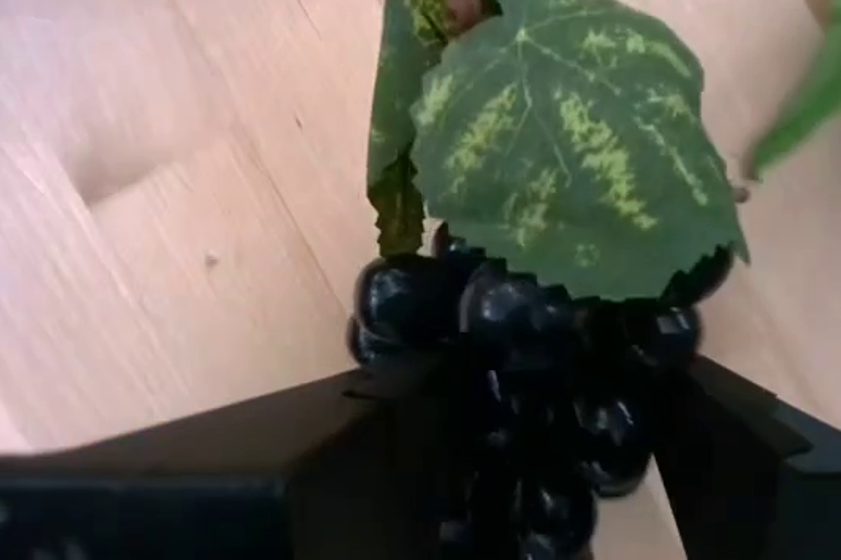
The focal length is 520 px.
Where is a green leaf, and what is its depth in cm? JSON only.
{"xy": [570, 165], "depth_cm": 7.1}
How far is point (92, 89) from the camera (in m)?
0.133
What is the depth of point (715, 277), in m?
0.080
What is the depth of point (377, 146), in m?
0.097
